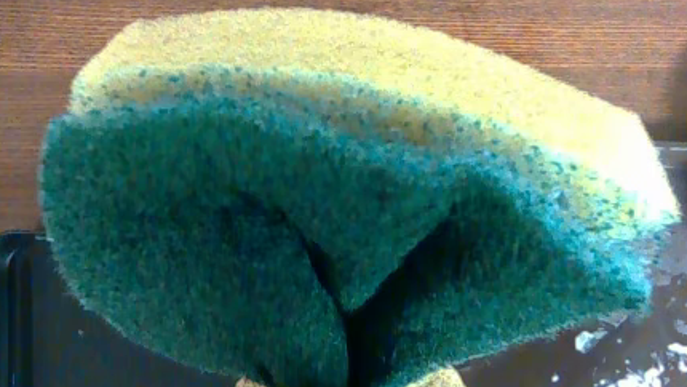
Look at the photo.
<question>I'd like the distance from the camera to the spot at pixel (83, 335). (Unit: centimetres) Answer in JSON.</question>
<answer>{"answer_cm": 30.1}</answer>
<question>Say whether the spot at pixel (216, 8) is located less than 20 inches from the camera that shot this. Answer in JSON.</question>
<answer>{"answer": true}</answer>
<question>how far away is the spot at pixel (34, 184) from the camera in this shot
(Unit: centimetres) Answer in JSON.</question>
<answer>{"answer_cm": 30.0}</answer>
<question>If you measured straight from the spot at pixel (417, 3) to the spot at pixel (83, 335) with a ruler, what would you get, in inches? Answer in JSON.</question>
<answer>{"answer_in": 11.2}</answer>
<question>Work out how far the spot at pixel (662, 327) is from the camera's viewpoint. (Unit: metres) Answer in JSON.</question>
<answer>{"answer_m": 0.347}</answer>
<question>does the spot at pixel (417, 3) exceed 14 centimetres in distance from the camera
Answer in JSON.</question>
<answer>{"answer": true}</answer>
